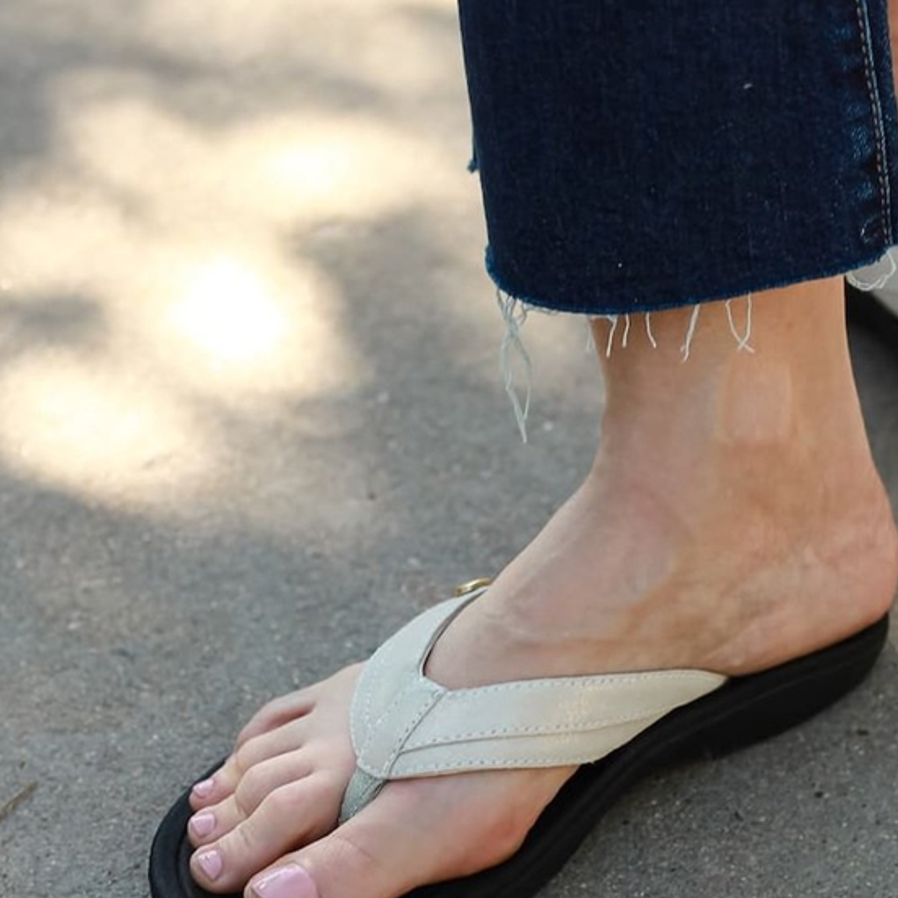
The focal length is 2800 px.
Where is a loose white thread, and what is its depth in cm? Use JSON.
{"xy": [516, 363], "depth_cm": 101.5}
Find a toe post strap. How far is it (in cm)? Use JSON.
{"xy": [495, 713], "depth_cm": 80.7}
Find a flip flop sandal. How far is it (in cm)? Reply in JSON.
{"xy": [495, 739], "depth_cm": 80.4}
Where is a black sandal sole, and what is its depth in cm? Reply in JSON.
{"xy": [527, 864], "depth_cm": 80.6}
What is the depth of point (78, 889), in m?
0.81
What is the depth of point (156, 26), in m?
1.19
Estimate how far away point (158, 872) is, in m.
0.80
